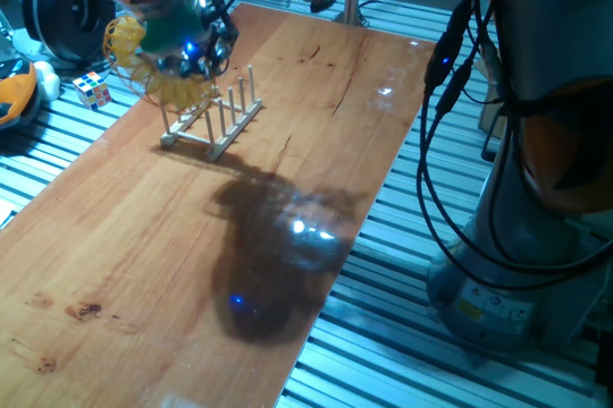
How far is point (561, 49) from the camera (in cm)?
43.9
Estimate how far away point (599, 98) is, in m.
0.442
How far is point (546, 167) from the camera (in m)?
0.489
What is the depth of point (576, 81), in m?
0.444
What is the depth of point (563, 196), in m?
0.492
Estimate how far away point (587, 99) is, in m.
0.446
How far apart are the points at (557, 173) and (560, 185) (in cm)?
1.2
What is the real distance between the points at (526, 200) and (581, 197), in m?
0.064
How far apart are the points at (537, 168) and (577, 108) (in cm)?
6.9
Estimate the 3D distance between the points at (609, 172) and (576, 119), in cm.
5.7
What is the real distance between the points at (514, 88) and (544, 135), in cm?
5.2
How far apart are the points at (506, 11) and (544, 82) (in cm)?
7.0
